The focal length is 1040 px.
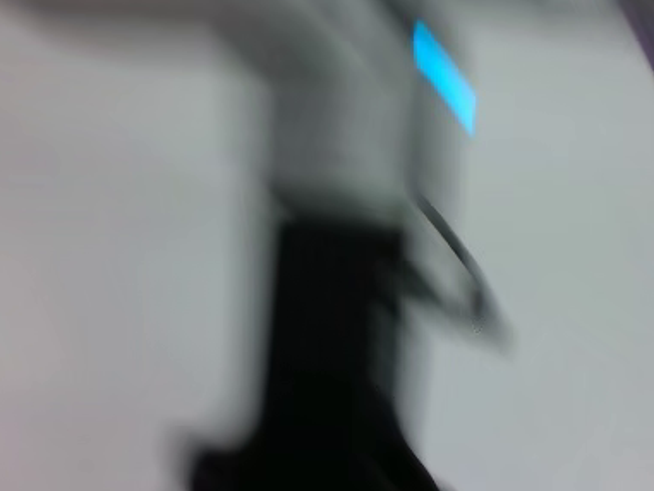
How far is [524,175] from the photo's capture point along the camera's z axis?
2.232ft

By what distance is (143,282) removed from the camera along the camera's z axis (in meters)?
0.562

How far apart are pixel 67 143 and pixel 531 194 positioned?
0.955ft

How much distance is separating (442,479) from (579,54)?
436 mm

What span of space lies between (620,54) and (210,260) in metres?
0.414

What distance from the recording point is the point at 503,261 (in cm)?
61.6

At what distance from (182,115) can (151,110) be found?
20 mm

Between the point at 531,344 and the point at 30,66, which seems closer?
the point at 531,344

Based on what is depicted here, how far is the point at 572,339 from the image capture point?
57.7 centimetres

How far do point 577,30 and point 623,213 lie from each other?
0.735 ft

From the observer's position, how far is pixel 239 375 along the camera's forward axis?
52.3 centimetres

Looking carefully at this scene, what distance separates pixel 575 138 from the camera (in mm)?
721

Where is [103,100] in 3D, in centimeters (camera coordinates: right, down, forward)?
(-14.4, -9.4, 67.6)

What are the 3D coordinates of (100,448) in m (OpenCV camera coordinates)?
(-0.103, 0.093, 0.481)

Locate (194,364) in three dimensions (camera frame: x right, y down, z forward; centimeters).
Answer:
(-6.6, 6.0, 52.5)

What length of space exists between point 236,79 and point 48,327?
25.4cm

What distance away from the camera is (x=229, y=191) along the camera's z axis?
0.628 metres

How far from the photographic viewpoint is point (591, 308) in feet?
1.958

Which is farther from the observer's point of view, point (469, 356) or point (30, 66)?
point (30, 66)

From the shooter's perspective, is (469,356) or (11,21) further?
(11,21)

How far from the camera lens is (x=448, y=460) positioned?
1.650 ft

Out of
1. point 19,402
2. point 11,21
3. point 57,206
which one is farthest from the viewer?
point 11,21

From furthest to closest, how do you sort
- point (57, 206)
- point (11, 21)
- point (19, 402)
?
point (11, 21), point (57, 206), point (19, 402)
